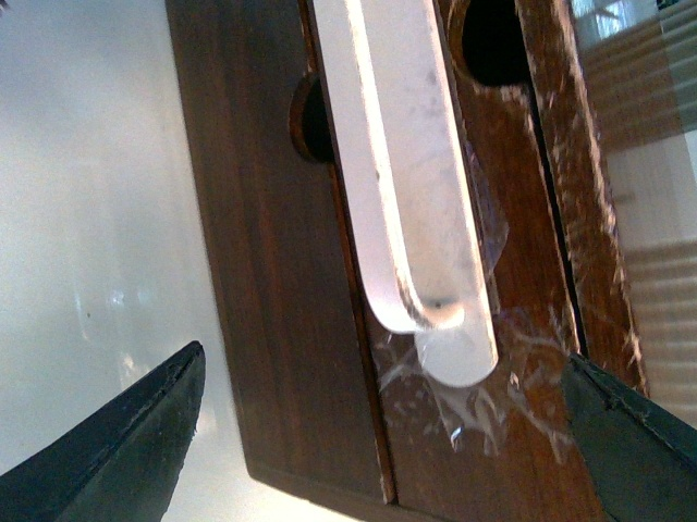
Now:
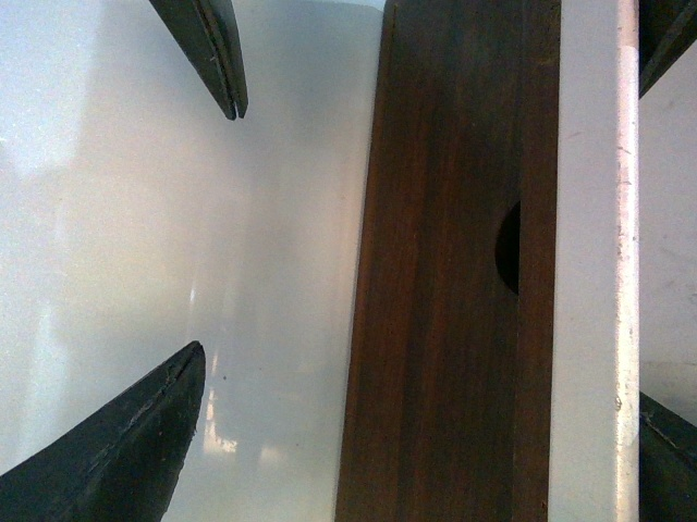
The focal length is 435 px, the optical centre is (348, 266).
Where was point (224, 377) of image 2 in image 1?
[85, 317]
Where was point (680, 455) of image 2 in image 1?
on the gripper
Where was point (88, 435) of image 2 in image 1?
on the gripper
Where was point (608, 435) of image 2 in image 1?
on the gripper
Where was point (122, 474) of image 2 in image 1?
on the gripper
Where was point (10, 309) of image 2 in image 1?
out of view
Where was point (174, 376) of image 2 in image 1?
on the gripper
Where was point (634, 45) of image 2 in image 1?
out of view
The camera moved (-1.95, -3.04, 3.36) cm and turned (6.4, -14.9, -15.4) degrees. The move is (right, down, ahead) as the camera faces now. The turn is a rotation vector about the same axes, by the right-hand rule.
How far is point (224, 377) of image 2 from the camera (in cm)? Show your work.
In image 1: (85, 317)
Lens distortion: small
Corrected for the turn = (85, 317) rotated by (-6.4, 14.9, 15.4) degrees = (209, 307)
Shift in y = 307 - 377 = -70 px
Pixels from centre = 307 - 266 = 41 px
Depth = (focal length * move down - pixels from centre * move ahead) / shift = (435 * (-3.04) - 41 * 3.36) / (-70) = (-1322.4 - 137.76) / (-70) = -1460.16 / (-70) = 20.9 cm
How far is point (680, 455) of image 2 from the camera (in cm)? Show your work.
In image 1: it moves with the camera, so can't triangulate
Estimated depth ~ 7.5 cm
